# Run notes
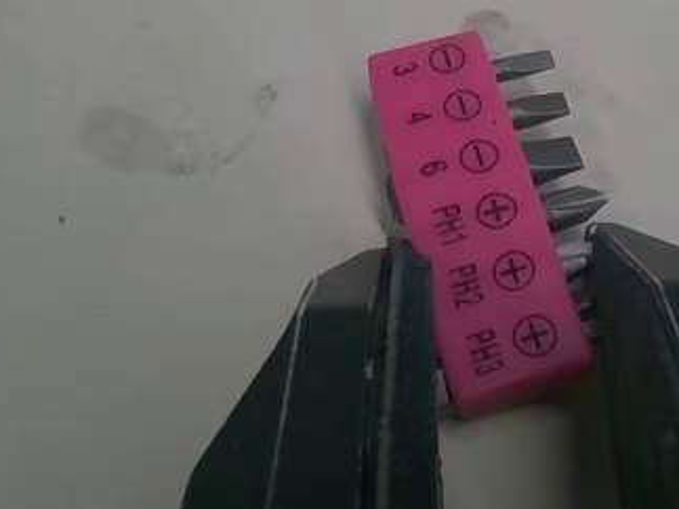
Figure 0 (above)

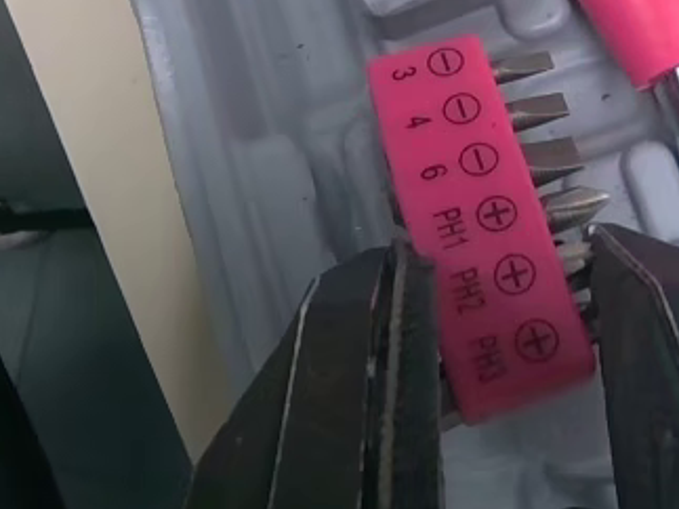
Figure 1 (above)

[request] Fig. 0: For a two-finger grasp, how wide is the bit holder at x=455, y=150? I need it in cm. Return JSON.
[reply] {"answer_cm": 1.6}
